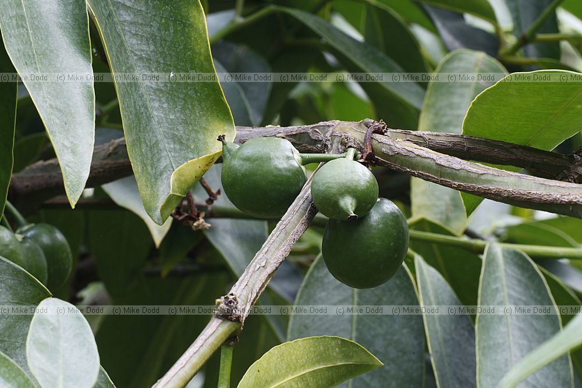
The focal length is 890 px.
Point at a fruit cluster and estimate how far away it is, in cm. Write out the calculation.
Location: (332, 194)
Opposite edges: (220, 139), (404, 256)
Size in pixels = √((404 − 220)² + (256 − 139)²) = 218 px
True size ≈ 7.6 cm
Depth = focal length × true size / size in pixels = 890 × 7.6 / 218 = 31.0 cm
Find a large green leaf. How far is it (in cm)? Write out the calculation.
Location: (450, 121)
Opposite edges: (433, 219), (464, 49)
Size in pixels = √((464 − 433)² + (219 − 49)²) = 173 px
True size ≈ 8.7 cm
Depth = focal length × true size / size in pixels = 890 × 8.7 / 173 = 44.8 cm
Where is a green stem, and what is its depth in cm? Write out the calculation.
Location: (241, 24)
Opposite edges: (209, 40), (273, 7)
Size in pixels = √((273 − 209)² + (40 − 7)²) = 72 px
True size ≈ 4.1 cm
Depth = focal length × true size / size in pixels = 890 × 4.1 / 72 = 50.7 cm
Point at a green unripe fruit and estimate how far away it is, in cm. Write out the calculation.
Location: (366, 246)
Opposite edges: (330, 271), (405, 219)
Size in pixels = √((405 − 330)² + (271 − 219)²) = 91 px
True size ≈ 3.2 cm
Depth = focal length × true size / size in pixels = 890 × 3.2 / 91 = 31.3 cm
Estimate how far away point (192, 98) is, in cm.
33.3
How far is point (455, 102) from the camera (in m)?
0.450
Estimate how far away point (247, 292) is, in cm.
28.6
